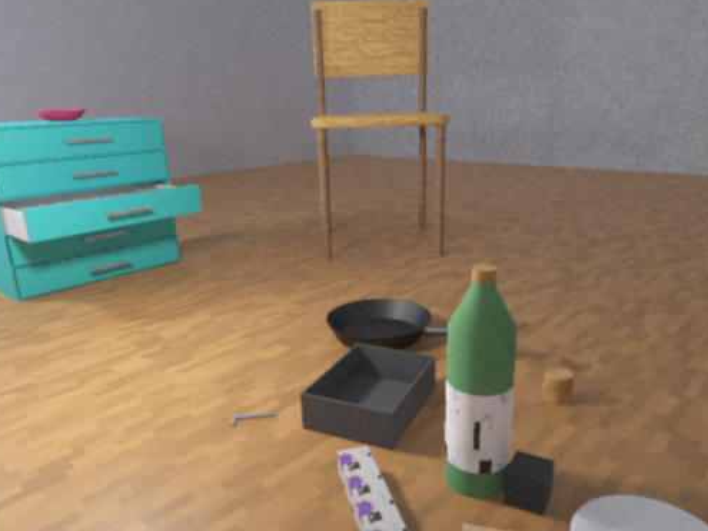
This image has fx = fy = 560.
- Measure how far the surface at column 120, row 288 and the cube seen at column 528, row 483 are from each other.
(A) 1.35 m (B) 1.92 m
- (A) 1.35 m
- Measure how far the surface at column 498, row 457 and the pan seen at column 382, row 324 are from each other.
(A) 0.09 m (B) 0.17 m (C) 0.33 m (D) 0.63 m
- (D) 0.63 m
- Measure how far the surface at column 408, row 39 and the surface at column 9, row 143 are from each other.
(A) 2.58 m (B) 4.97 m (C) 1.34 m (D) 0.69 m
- (C) 1.34 m
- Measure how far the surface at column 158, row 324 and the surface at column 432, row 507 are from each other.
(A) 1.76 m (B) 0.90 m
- (B) 0.90 m
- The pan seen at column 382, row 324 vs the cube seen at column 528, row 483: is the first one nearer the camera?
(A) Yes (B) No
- (B) No
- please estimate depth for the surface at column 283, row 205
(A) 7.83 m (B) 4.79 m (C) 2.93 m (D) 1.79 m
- (C) 2.93 m
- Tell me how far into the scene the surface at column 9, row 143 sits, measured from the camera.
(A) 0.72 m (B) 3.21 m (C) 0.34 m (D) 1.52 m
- (D) 1.52 m
